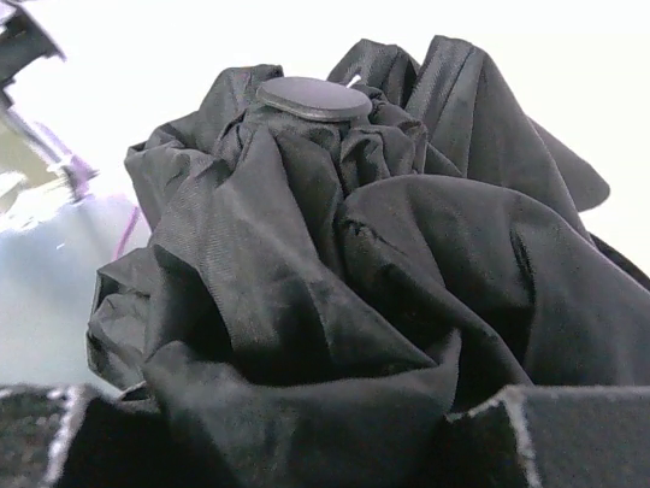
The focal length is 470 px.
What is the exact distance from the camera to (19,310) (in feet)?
2.190

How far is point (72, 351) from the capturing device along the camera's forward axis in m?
0.586

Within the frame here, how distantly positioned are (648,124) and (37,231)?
35.41 inches

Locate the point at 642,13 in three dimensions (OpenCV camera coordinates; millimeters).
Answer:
(442, -319, 654)

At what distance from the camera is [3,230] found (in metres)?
0.813

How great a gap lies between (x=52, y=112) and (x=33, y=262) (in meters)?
0.319

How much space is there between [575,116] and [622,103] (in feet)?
0.179

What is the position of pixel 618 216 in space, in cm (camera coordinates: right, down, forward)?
(29.7, -2.8, 47.7)

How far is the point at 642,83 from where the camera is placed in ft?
1.894

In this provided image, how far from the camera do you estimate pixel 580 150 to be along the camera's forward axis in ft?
1.777

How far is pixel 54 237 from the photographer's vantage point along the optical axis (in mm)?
755

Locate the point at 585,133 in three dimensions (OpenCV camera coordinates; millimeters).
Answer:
(307, -131, 555)

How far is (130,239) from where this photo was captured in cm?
68.3

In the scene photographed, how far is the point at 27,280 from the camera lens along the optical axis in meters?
0.706

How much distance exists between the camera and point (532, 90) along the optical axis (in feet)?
2.048
